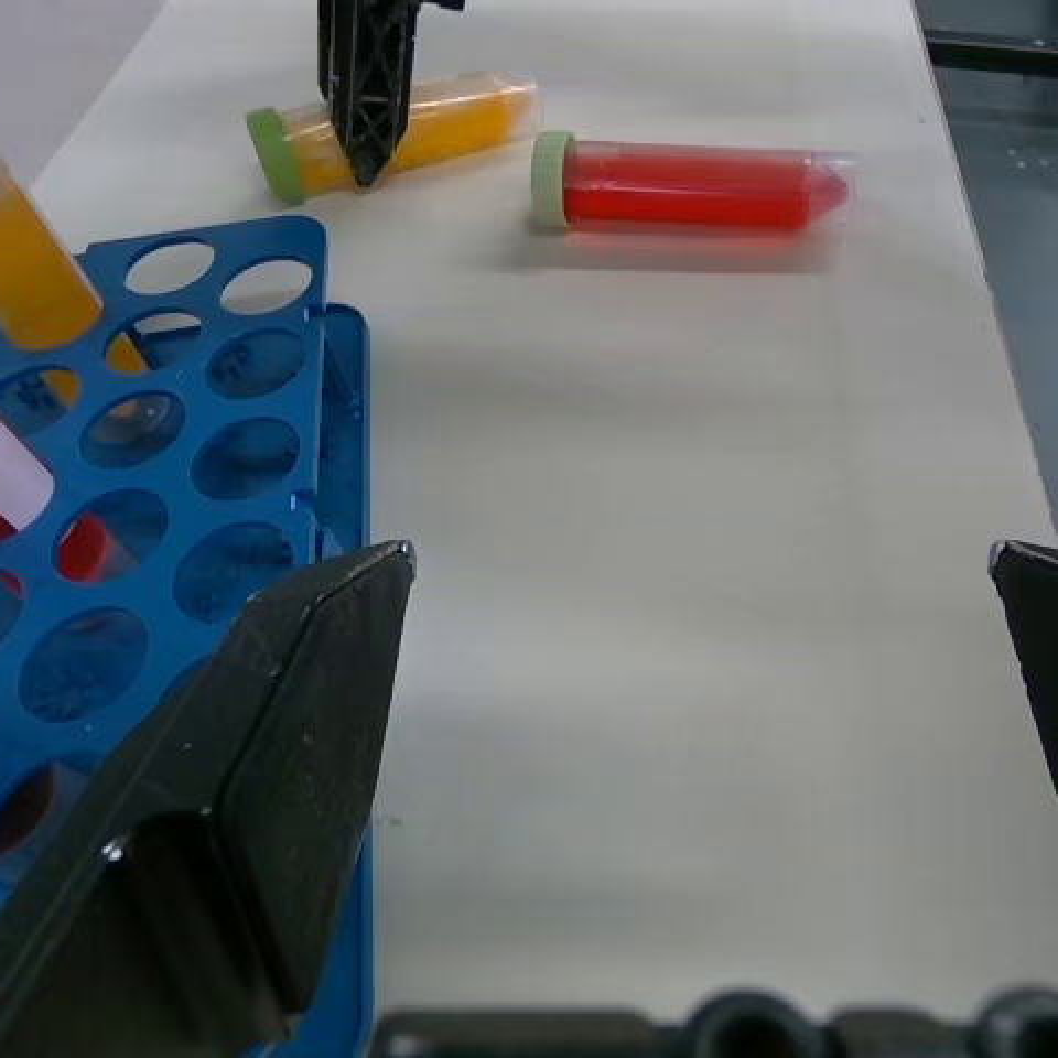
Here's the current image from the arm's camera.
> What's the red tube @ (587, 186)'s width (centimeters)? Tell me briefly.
It's about 2.6 centimeters across.
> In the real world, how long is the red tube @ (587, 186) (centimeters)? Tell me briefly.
Looks like 11.3 centimeters.
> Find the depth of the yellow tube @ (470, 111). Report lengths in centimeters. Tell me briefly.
About 35.5 centimeters from the camera.
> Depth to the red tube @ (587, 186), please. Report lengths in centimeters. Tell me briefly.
31.8 centimeters or so.
